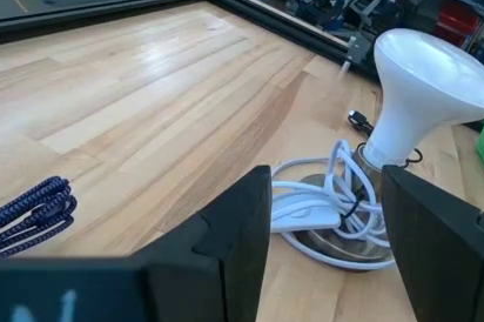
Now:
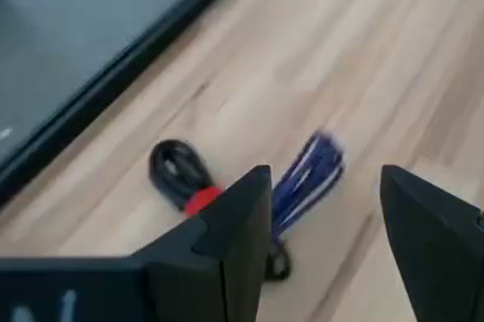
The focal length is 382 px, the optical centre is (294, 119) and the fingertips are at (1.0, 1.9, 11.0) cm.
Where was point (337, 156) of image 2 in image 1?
[70, 205]
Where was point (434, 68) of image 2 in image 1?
[192, 160]
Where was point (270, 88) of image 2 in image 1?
[14, 138]
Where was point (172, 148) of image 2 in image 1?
out of view
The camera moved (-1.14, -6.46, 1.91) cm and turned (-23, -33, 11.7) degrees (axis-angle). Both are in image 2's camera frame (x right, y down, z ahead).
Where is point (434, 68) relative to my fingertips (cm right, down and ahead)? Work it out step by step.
Same point in image 1: (192, 160)
Lens distortion: small
Without the rotation = (192, 160) rotated by (23, 33, -11.7) degrees = (415, -4)
Parallax in y = -4 − 68 = -72 px
Pixels from centre = -4 − 119 = -123 px
Depth = (focal length × move down − pixels from centre × move ahead) ÷ parallax = (382 × (-6.46) − (-123) × 1.91) ÷ (-72) = (-2467.72 − (-234.93)) ÷ (-72) = -2232.79 ÷ (-72) = 31.0 cm
Right of the camera = (x − centre x) × depth ÷ focal length = (434 − 294) × 31.0 ÷ 382 = 11.4 cm
Down from the camera = (y − centre y) × depth ÷ focal length = (68 − 119) × 31.0 ÷ 382 = -4.1 cm
From the fingertips = (right, down, depth) − fingertips = (11.4, -4.1, 31.0) − (1.0, 1.9, 11.0) = (10.4, -6.0, 20.0) cm
Would the fingertips close on that exact spot? no
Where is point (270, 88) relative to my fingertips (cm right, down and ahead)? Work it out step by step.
Same point in image 1: (14, 138)
Lens distortion: small
Without the rotation = (14, 138) rotated by (23, 33, -11.7) degrees = (262, 16)
Parallax in y = 16 − 88 = -72 px
Pixels from centre = 16 − 119 = -103 px
Depth = (focal length × move down − pixels from centre × move ahead) ÷ parallax = (382 × (-6.46) − (-103) × 1.91) ÷ (-72) = (-2467.72 − (-196.73)) ÷ (-72) = -2270.99 ÷ (-72) = 31.5 cm
Right of the camera = (x − centre x) × depth ÷ focal length = (270 − 294) × 31.5 ÷ 382 = -2.0 cm
Down from the camera = (y − centre y) × depth ÷ focal length = (88 − 119) × 31.5 ÷ 382 = -2.6 cm
From the fingertips = (right, down, depth) − fingertips = (-2.0, -2.6, 31.5) − (1.0, 1.9, 11.0) = (-3.0, -4.5, 20.5) cm
Would the fingertips close on that exact spot? no
